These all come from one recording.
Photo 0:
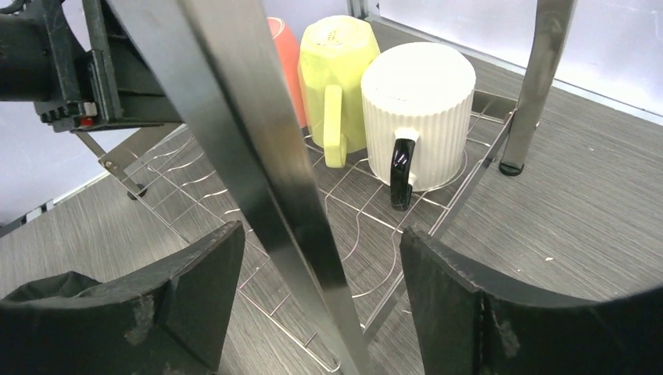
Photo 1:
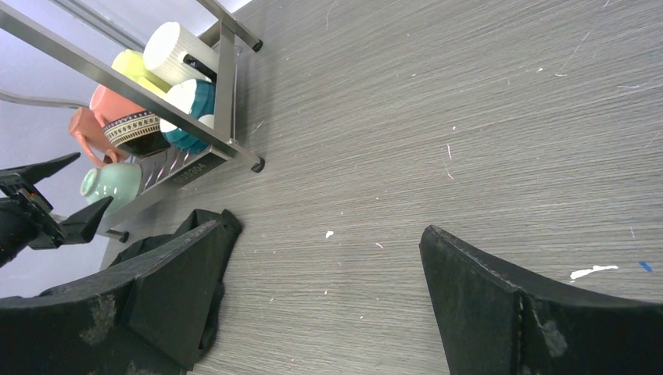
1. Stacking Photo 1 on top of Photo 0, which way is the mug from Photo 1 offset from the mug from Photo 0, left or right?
Left.
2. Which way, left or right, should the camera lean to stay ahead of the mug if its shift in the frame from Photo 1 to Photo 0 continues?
Right.
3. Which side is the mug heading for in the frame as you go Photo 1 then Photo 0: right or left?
Right.
